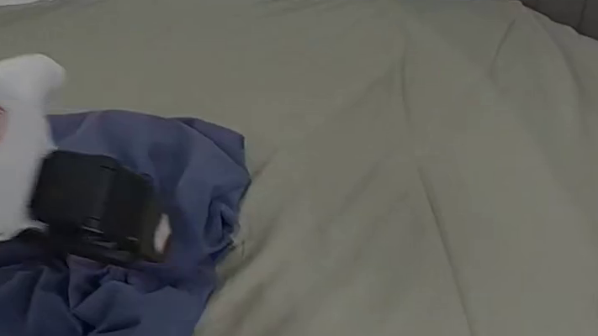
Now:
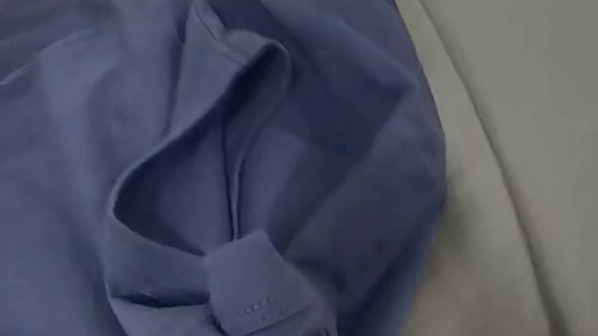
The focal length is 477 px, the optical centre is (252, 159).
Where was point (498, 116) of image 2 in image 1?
[480, 329]
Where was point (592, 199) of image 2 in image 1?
out of view
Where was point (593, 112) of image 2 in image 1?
[530, 335]
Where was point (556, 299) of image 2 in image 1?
out of view
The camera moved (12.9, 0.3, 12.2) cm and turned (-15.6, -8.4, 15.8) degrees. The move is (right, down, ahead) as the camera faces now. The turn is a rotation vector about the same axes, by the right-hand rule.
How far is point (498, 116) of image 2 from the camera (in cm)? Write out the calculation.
Match in image 1: (480, 329)
Lens distortion: too large to triangulate
Depth ≈ 17.0 cm
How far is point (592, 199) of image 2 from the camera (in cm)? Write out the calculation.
Match in image 1: out of view, so can't triangulate
Depth ≈ 13.8 cm
